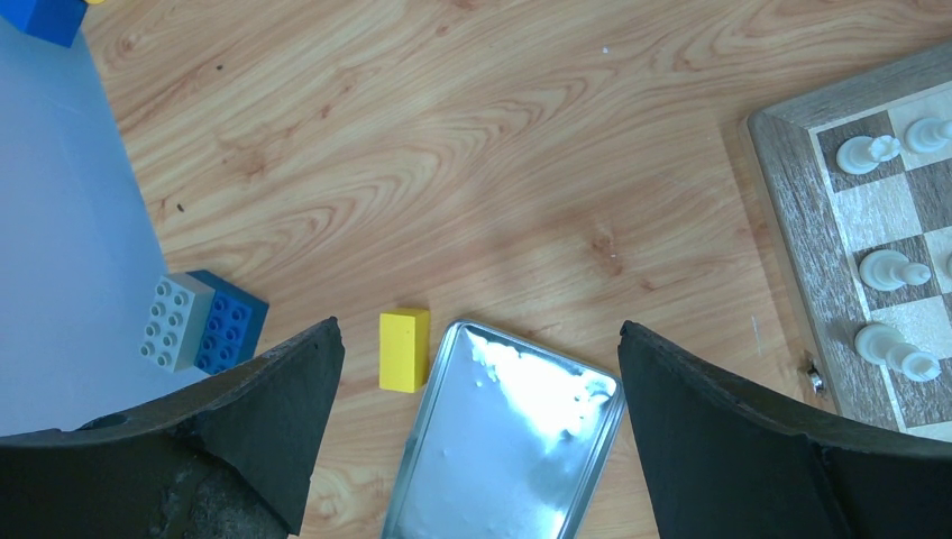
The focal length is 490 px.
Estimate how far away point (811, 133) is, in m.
0.24
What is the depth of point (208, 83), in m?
0.35
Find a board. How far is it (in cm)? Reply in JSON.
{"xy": [841, 213], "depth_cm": 23.6}
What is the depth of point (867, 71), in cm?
22.8
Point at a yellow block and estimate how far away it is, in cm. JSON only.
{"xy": [404, 322], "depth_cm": 30.4}
